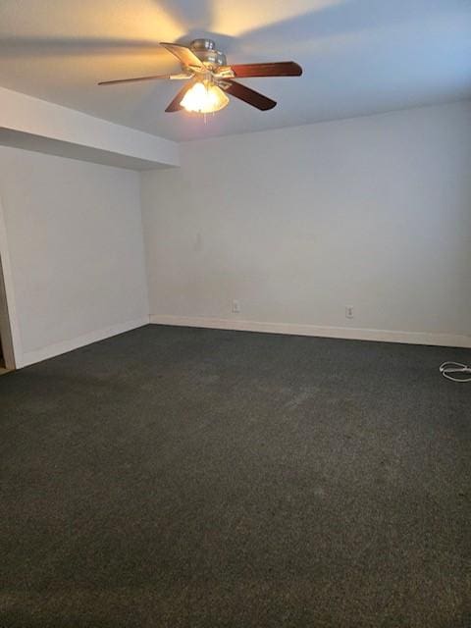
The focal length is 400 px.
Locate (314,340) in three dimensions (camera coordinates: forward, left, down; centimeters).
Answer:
(451, -89, 30)

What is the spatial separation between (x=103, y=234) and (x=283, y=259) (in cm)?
220

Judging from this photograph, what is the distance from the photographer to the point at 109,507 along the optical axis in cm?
190

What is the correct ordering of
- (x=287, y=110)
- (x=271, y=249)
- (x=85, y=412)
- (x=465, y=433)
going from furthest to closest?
1. (x=271, y=249)
2. (x=287, y=110)
3. (x=85, y=412)
4. (x=465, y=433)

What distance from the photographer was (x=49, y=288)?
4207mm

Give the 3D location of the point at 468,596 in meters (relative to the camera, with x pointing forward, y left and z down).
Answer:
(1.38, -0.81, 0.98)

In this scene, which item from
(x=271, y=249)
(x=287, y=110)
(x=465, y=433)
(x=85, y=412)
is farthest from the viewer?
(x=271, y=249)

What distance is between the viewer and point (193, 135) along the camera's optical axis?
465 cm

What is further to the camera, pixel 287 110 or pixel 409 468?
pixel 287 110

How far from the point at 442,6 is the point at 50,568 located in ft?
10.3

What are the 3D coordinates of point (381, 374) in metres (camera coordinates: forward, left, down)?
(3.46, -1.26, 0.52)

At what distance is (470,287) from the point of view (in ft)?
13.0

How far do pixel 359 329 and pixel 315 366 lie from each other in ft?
3.52

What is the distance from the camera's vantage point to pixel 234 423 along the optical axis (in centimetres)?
268

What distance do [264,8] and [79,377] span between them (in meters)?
3.08

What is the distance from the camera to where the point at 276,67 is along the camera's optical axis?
214 centimetres

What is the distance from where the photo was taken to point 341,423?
2631 mm

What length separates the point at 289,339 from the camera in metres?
4.63

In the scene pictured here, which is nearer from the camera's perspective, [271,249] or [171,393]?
[171,393]

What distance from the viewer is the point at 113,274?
5062 mm

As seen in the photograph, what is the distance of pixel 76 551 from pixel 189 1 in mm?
2539

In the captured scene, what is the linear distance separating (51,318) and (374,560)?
12.4ft

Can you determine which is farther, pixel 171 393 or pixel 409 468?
pixel 171 393
